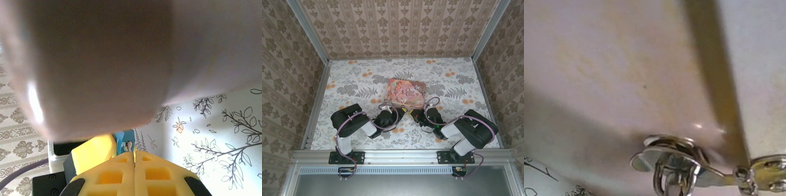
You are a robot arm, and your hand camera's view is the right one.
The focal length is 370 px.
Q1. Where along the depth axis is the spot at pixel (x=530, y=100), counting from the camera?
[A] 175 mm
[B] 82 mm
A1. B

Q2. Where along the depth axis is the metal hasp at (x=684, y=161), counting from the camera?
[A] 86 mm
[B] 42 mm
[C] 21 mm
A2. A

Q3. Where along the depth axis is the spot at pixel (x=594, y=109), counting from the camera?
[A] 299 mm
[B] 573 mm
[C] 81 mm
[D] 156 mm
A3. C

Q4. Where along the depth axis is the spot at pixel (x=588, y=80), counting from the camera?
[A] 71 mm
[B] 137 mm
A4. A

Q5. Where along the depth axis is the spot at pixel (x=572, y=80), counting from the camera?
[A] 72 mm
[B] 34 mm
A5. A

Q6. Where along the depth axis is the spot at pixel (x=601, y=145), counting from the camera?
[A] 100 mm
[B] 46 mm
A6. A

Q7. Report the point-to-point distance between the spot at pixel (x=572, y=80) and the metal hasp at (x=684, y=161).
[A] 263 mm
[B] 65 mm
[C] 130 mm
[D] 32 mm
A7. D

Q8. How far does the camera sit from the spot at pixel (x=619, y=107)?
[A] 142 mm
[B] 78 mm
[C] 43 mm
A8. B

